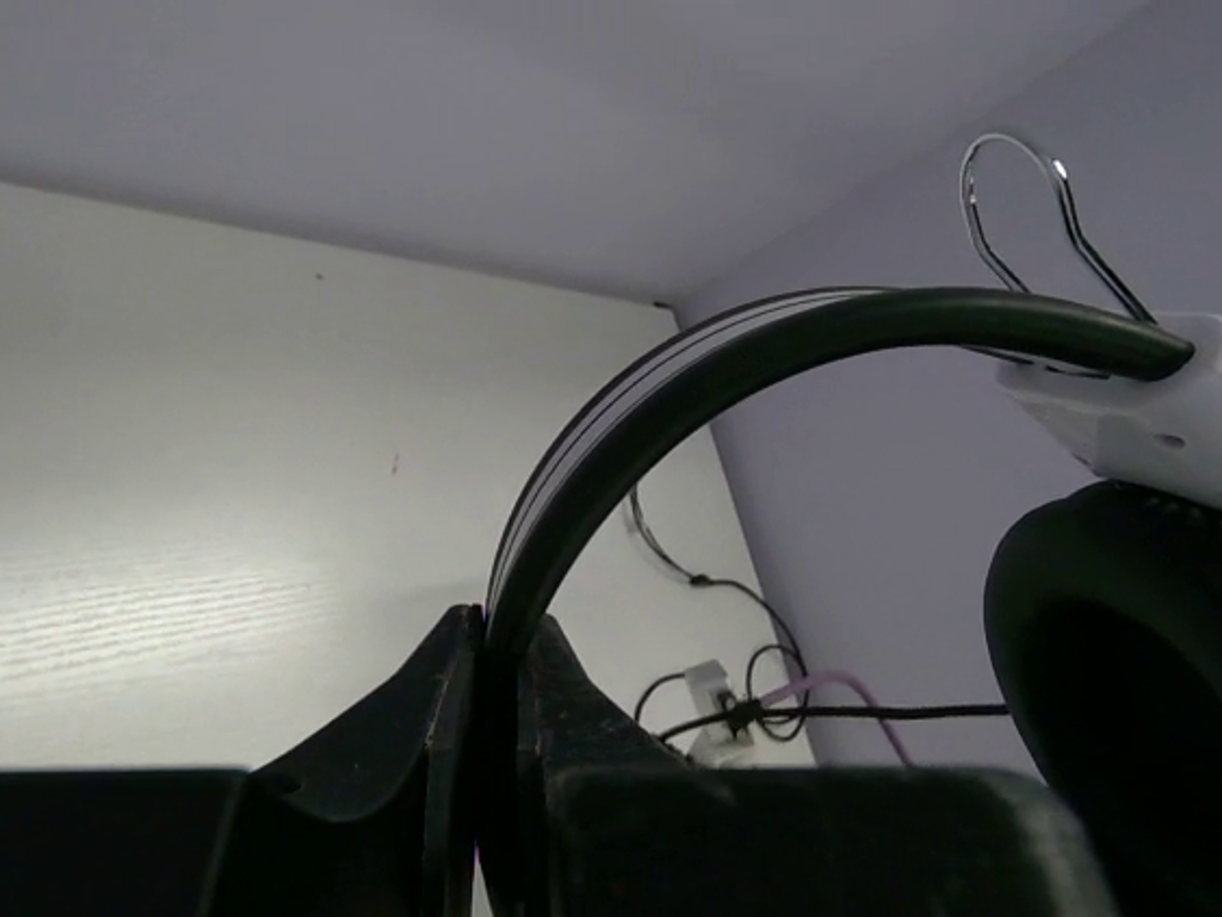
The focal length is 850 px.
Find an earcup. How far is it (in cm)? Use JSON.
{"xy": [1103, 584], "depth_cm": 14.2}
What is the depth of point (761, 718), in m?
0.862
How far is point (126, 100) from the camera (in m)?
0.480
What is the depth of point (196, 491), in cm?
53.9
